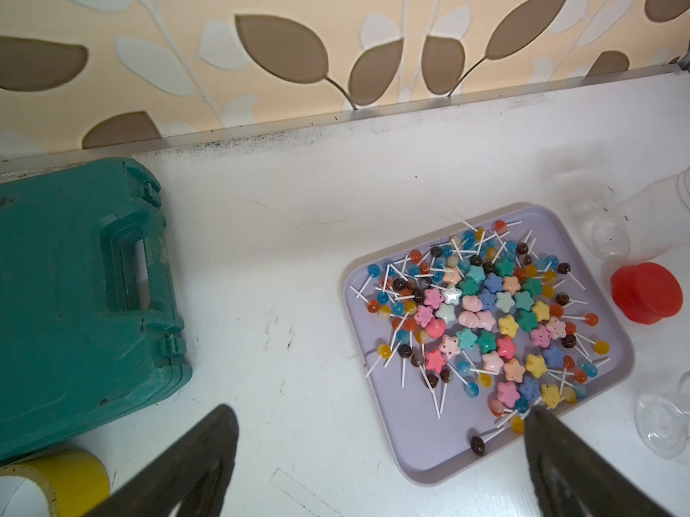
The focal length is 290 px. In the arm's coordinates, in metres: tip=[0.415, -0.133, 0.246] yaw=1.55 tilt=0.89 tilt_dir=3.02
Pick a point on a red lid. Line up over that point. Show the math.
Red lid: at (646, 291)
Where the gripper would land: (355, 402)
Gap right in the image ~ 0.351 m
Gap up in the image ~ 0.113 m
Image right, in the arm's axes = (cos(yaw), sin(yaw)) = (cos(1.55), sin(1.55)) = (0.021, 1.000)
Image up, in the arm's axes = (-sin(yaw), cos(yaw)) = (-1.000, 0.021)
Move = gap right * image right + gap up * image up = 0.351 * (0.021, 1.000) + 0.113 * (-1.000, 0.021) = (-0.106, 0.353) m
New position = tip + move = (0.415, -0.133) + (-0.106, 0.353) = (0.309, 0.220) m
Distance to move = sqrt((-0.106)**2 + 0.353**2) = 0.369 m
Lined up before the move (within 0.02 m)? 0.369 >= 0.02, so no
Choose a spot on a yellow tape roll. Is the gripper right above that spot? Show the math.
Yellow tape roll: at (67, 476)
Where the gripper would land: (355, 402)
Gap right in the image ~ -0.235 m
Gap up in the image ~ -0.049 m
Image right, in the arm's axes = (cos(yaw), sin(yaw)) = (cos(1.55), sin(1.55)) = (0.021, 1.000)
Image up, in the arm's axes = (-sin(yaw), cos(yaw)) = (-1.000, 0.021)
Move = gap right * image right + gap up * image up = -0.235 * (0.021, 1.000) + (-0.049) * (-1.000, 0.021) = (0.044, -0.236) m
New position = tip + move = (0.415, -0.133) + (0.044, -0.236) = (0.459, -0.369) m
Distance to move = sqrt(0.044**2 + (-0.236)**2) = 0.240 m
Lined up (within 0.02 m)? 0.240 >= 0.02, so no
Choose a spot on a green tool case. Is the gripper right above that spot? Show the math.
Green tool case: at (59, 291)
Where the gripper would land: (355, 402)
Gap right in the image ~ -0.272 m
Gap up in the image ~ 0.088 m
Image right, in the arm's axes = (cos(yaw), sin(yaw)) = (cos(1.55), sin(1.55)) = (0.021, 1.000)
Image up, in the arm's axes = (-sin(yaw), cos(yaw)) = (-1.000, 0.021)
Move = gap right * image right + gap up * image up = -0.272 * (0.021, 1.000) + 0.088 * (-1.000, 0.021) = (-0.094, -0.270) m
New position = tip + move = (0.415, -0.133) + (-0.094, -0.270) = (0.321, -0.403) m
Distance to move = sqrt((-0.094)**2 + (-0.270)**2) = 0.286 m
Lined up (within 0.02 m)? 0.286 >= 0.02, so no
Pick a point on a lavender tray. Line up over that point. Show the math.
Lavender tray: at (417, 468)
Where the gripper would land: (355, 402)
Gap right in the image ~ 0.064 m
Gap up in the image ~ -0.057 m
Image right, in the arm's axes = (cos(yaw), sin(yaw)) = (cos(1.55), sin(1.55)) = (0.021, 1.000)
Image up, in the arm's axes = (-sin(yaw), cos(yaw)) = (-1.000, 0.021)
Move = gap right * image right + gap up * image up = 0.064 * (0.021, 1.000) + (-0.057) * (-1.000, 0.021) = (0.058, 0.063) m
New position = tip + move = (0.415, -0.133) + (0.058, 0.063) = (0.473, -0.070) m
Distance to move = sqrt(0.058**2 + 0.063**2) = 0.086 m
Lined up before the move (within 0.02 m)? 0.086 >= 0.02, so no
